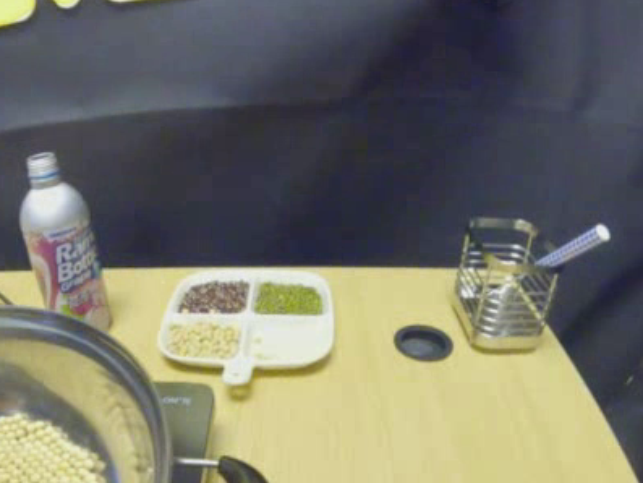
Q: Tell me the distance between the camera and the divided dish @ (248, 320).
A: 45.8 centimeters
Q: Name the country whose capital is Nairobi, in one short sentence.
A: Nairobi is the capital of Kenya.
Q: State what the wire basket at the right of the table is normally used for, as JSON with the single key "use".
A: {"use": "holding utensils or other small items"}
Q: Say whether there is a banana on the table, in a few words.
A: No, there isn't.
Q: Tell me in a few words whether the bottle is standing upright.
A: Yes, it's upright.
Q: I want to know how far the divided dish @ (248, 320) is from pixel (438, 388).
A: 18.1 centimeters
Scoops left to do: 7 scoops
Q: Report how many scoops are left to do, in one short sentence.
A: There are 7 scoops left to do.
